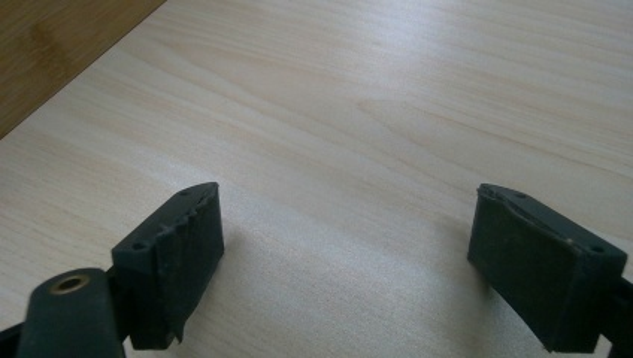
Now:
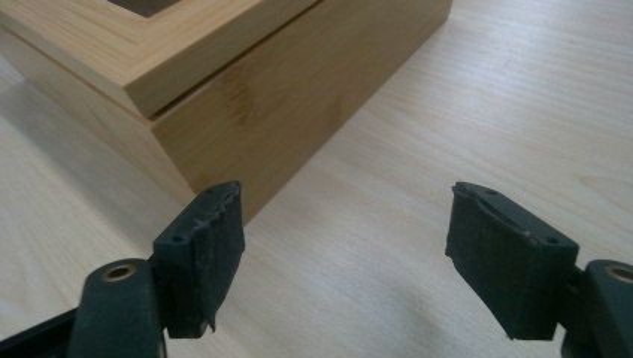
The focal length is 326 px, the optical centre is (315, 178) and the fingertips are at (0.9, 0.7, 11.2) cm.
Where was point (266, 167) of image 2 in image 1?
out of view
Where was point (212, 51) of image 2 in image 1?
out of view
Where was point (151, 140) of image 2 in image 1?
out of view
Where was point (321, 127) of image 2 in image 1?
[24, 72]
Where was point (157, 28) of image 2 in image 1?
out of view
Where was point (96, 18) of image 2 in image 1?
out of view
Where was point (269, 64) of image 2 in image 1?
out of view
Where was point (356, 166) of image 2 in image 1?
[88, 120]
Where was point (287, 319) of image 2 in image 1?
out of view
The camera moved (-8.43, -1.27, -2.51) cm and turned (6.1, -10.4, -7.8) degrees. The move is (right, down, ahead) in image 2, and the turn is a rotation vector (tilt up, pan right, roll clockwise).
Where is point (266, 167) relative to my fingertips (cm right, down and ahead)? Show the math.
Match in image 1: out of view, so can't triangulate
Estimated depth: about 14.7 cm
Right of the camera = (x - centre x) * depth / focal length = (266 - 315) * 14.7 / 326 = -2.2 cm
Down from the camera = (y - centre y) * depth / focal length = (167 - 178) * 14.7 / 326 = -0.5 cm
From the fingertips = (right, down, depth) - fingertips = (-2.2, -0.5, 14.7) - (0.9, 0.7, 11.2) = (-3.1, -1.2, 3.5) cm
Between the fingers? no
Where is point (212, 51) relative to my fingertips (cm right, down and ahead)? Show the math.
Match in image 1: out of view, so can't triangulate
Estimated depth: about 9.5 cm
Right of the camera = (x - centre x) * depth / focal length = (212 - 315) * 9.5 / 326 = -3.0 cm
Down from the camera = (y - centre y) * depth / focal length = (51 - 178) * 9.5 / 326 = -3.7 cm
From the fingertips = (right, down, depth) - fingertips = (-3.0, -3.7, 9.5) - (0.9, 0.7, 11.2) = (-3.9, -4.4, -1.7) cm
Between the fingers? no
